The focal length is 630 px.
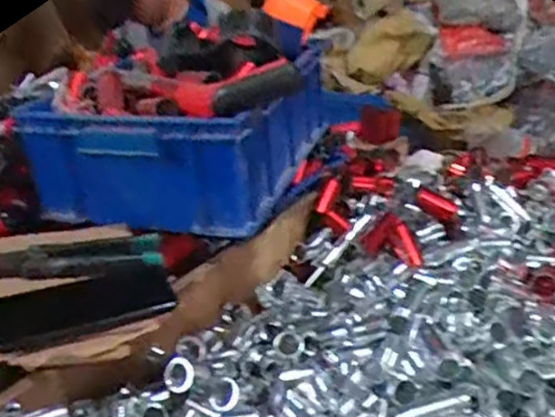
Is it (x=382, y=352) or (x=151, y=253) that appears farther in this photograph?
(x=151, y=253)

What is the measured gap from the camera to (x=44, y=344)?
55.0 cm

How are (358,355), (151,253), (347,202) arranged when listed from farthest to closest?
(347,202) > (151,253) > (358,355)

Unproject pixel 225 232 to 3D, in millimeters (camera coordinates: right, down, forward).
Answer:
(-60, 28, 736)

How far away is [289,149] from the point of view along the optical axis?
0.875 m

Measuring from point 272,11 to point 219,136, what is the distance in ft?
0.827

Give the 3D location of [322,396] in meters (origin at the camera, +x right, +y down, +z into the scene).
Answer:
(0.043, 0.179, 0.605)

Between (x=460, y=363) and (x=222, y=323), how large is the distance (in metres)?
0.298

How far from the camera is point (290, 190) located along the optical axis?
90.0 centimetres

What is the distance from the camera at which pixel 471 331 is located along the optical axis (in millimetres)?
641

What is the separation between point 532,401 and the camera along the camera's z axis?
0.545m

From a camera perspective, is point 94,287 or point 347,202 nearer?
point 94,287

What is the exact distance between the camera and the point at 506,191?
891mm

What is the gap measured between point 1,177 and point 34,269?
266 millimetres

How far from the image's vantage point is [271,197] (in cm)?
80.1

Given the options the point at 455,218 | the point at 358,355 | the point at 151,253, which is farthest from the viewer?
the point at 455,218

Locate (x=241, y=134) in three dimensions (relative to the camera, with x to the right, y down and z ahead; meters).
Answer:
(-0.039, -0.079, 0.678)

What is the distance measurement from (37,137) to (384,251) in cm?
45.8

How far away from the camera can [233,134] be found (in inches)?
26.54

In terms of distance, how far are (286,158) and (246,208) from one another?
0.500 ft

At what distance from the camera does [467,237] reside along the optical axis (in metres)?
0.796

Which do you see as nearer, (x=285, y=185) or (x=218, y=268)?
(x=218, y=268)

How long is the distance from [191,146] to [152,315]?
0.183 m
